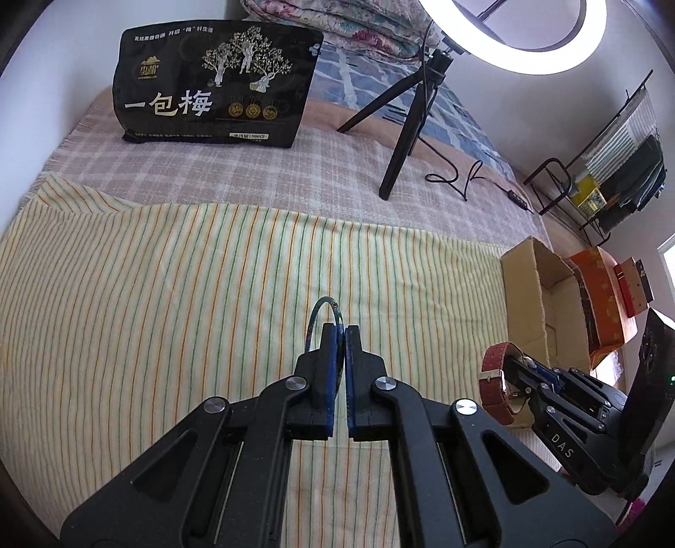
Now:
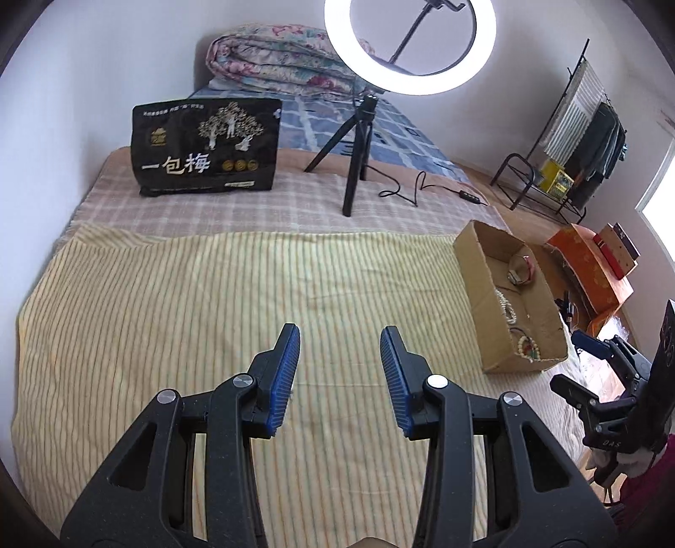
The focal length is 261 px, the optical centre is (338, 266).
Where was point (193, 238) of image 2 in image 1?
[170, 208]
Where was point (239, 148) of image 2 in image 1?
[254, 88]
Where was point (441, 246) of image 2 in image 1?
[489, 260]
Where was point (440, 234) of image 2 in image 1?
[488, 242]
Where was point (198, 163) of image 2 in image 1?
[197, 103]
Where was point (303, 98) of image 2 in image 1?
[345, 51]
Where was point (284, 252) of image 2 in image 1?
[294, 242]
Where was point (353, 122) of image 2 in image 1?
[413, 81]
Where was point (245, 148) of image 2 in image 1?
[262, 89]
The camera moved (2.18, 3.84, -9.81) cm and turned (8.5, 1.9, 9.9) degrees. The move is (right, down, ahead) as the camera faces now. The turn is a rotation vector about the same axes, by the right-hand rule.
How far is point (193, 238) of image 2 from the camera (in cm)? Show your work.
Same point in image 1: (170, 208)
Lens distortion: too large to triangulate
Estimated depth ~ 29.2 cm
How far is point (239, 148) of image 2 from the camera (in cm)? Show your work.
Same point in image 1: (254, 88)
Lens distortion: too large to triangulate
Estimated depth ~ 33.8 cm
